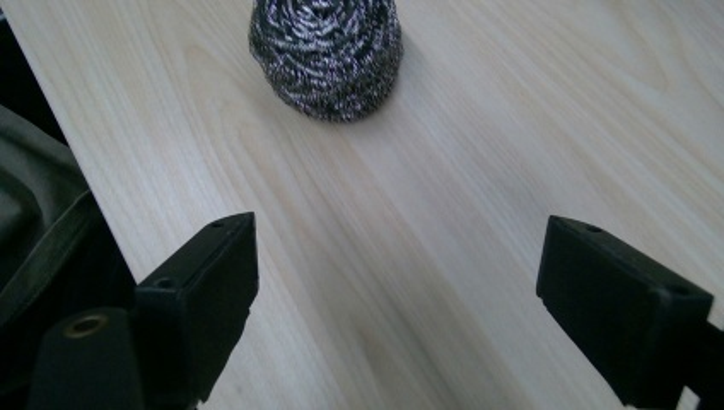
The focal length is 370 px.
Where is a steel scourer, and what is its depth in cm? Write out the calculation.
Location: (326, 53)
Edges: (258, 61), (400, 61)
Apparent span = 400 − 258 = 142 px
Real span ≈ 5.6 cm
Distance from the camera = focal length × real span / apparent span = 370 × 5.6 / 142 = 14.6 cm
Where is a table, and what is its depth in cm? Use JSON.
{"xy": [478, 212], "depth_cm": 15.4}
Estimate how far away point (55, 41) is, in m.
0.179
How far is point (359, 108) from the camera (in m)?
0.153
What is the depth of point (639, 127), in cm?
16.0
